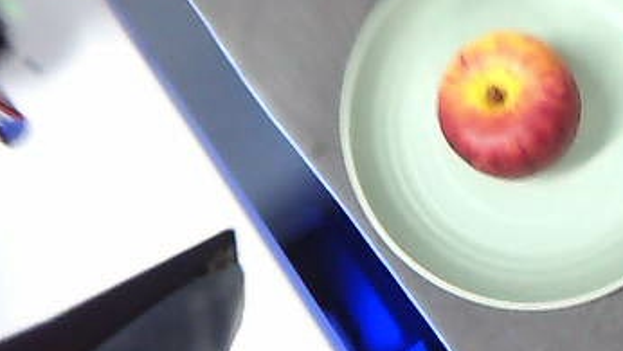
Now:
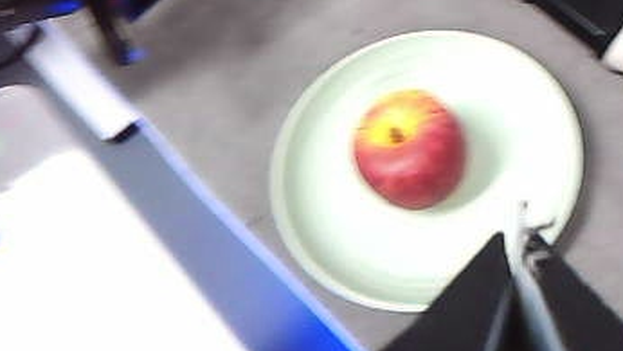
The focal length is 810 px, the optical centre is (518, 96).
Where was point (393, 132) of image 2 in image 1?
[492, 90]
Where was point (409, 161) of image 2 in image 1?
[509, 136]
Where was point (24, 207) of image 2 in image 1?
[48, 92]
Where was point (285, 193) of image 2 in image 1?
[352, 128]
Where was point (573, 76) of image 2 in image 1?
out of view
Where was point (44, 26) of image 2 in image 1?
out of view
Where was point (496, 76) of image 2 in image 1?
out of view
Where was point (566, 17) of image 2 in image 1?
out of view
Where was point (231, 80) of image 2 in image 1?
out of view
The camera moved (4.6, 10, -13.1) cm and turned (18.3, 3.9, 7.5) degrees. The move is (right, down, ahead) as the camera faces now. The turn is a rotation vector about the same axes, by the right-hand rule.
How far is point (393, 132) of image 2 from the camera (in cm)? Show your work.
In image 1: (492, 90)
Lens distortion: small
Corrected for the turn = (492, 90) rotated by (-18.3, -3.9, -7.5) degrees = (451, 365)
Parallax in y = 365 − 132 = 233 px
Pixels from centre = 365 − 96 = 269 px
Depth = (focal length × move down − pixels from centre × move ahead) / parallax = (810 × 10 − 269 × (-13.1)) / 233 = (8100 − (-3523.9)) / 233 = 11623.9 / 233 = 49.9 cm
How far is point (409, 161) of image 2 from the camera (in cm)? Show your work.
In image 1: (509, 136)
Lens distortion: small
Corrected for the turn = (509, 136) rotated by (-18.3, -3.9, -7.5) degrees = (474, 414)
Parallax in y = 414 − 161 = 253 px
Pixels from centre = 414 − 96 = 318 px
Depth = (focal length × move down − pixels from centre × move ahead) / parallax = (810 × 10 − 318 × (-13.1)) / 253 = (8100 − (-4165.8)) / 253 = 12265.8 / 253 = 48.5 cm
